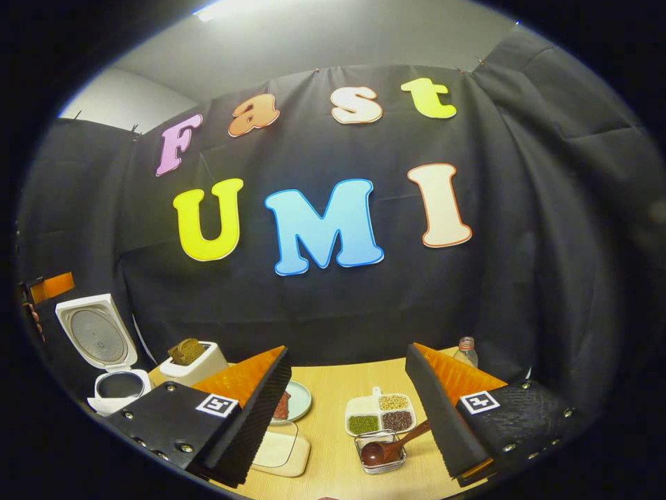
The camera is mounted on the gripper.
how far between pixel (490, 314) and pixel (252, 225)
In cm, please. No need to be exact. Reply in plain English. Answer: Looks like 85 cm.
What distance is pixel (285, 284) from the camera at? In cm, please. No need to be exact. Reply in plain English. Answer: Roughly 68 cm.
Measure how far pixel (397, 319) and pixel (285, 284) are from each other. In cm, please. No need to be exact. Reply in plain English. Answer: Straight line: 37 cm.
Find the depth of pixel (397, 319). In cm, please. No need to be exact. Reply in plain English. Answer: It's roughly 65 cm from the lens.
